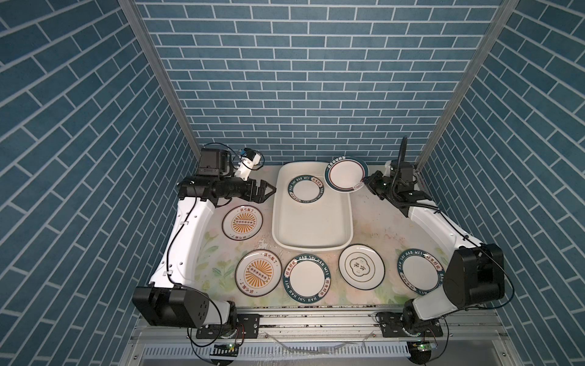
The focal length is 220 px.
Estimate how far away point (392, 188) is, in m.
0.678
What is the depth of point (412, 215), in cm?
61.5
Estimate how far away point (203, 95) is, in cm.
95.9
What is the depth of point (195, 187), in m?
0.492
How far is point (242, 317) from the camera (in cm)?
76.4
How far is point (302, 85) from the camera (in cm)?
92.3
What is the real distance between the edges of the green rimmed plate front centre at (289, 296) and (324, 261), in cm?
18.0
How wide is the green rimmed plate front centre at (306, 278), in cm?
17.9
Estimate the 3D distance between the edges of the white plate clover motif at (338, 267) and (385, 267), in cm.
18.2
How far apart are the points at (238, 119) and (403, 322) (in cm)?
103.9
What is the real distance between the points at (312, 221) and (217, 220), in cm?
42.6
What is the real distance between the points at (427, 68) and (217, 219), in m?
1.076
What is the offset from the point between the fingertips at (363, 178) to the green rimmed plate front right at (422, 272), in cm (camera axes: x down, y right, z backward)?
36.4, 22.4, 1.3
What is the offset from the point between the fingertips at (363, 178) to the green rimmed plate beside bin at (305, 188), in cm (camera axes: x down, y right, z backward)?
4.2, -22.8, -23.7
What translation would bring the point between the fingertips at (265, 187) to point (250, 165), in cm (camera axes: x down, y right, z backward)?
-6.6, -3.1, 8.0
